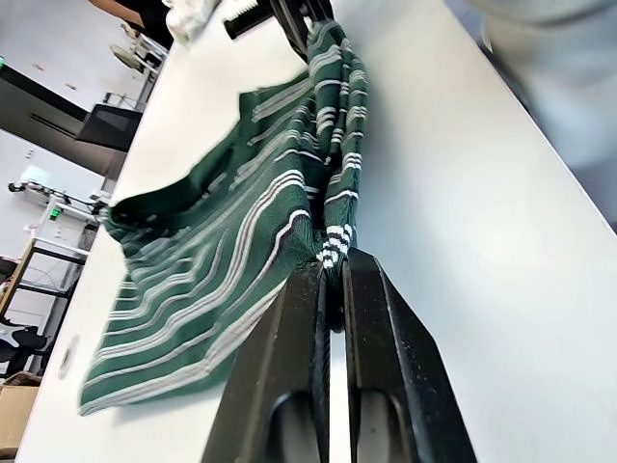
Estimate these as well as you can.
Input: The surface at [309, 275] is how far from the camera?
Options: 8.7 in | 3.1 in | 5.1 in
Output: 3.1 in
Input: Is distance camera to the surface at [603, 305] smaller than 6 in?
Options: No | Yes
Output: Yes
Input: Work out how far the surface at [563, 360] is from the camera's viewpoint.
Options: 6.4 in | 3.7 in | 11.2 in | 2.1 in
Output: 3.7 in
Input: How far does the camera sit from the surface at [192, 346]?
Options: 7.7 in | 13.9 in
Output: 7.7 in
